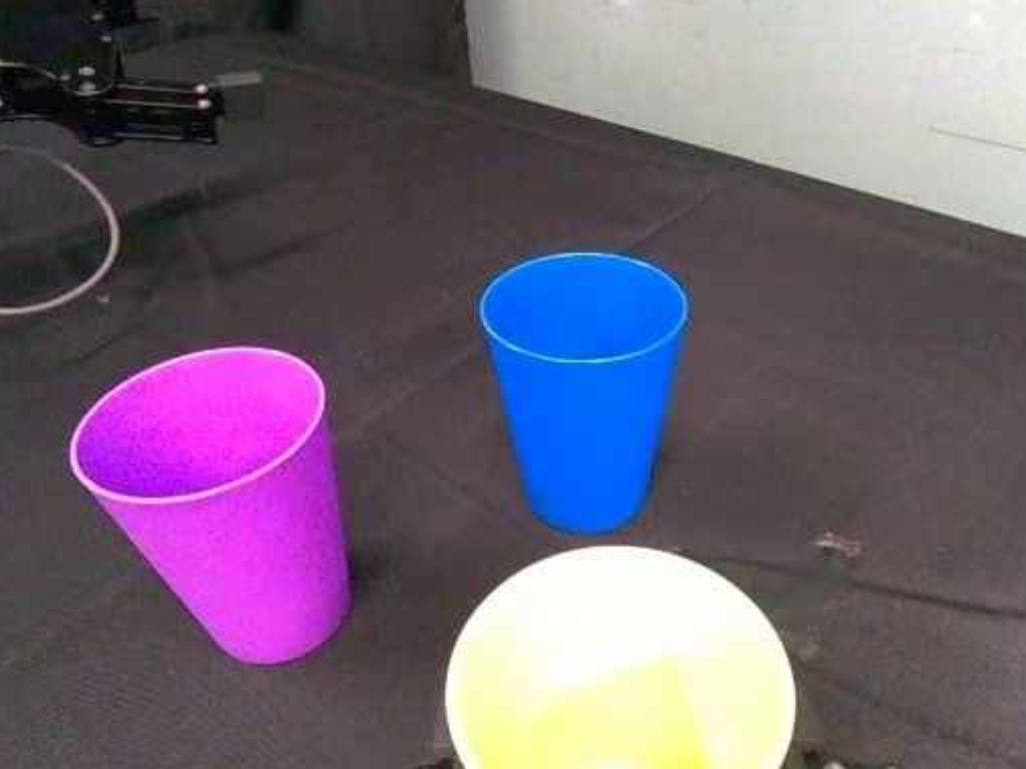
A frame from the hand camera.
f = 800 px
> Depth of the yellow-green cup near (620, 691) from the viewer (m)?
The yellow-green cup near (620, 691) sits about 0.180 metres away.
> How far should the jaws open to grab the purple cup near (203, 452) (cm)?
About 5.9 centimetres.
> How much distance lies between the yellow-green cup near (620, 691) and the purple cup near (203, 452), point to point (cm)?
Straight line: 14.8 centimetres.
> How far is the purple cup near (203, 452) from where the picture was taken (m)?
It's roughly 0.241 metres from the lens.
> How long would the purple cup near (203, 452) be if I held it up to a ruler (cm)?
I'd put the purple cup near (203, 452) at 9.0 centimetres.
